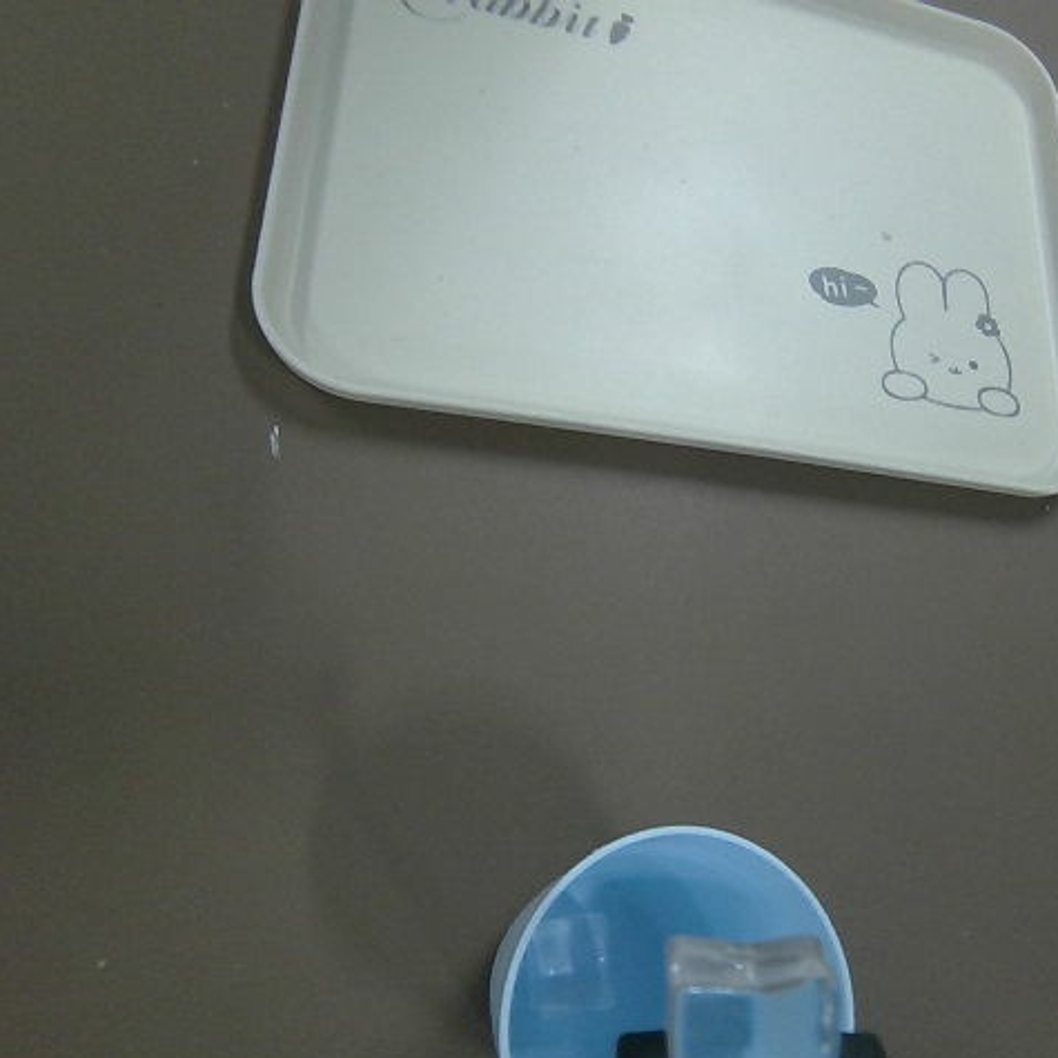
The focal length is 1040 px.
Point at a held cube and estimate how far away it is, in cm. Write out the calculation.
Pixel: (747, 998)
Edge pixels: (669, 1002), (838, 1002)
Span in the image = 838 - 669 = 169 px
Actual span ≈ 3.0 cm
Distance from the camera = focal length * actual span / span in the image = 1040 * 3.0 / 169 = 18.5 cm
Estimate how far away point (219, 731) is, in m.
0.280
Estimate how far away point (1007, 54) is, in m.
0.456
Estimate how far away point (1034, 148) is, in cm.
45.1
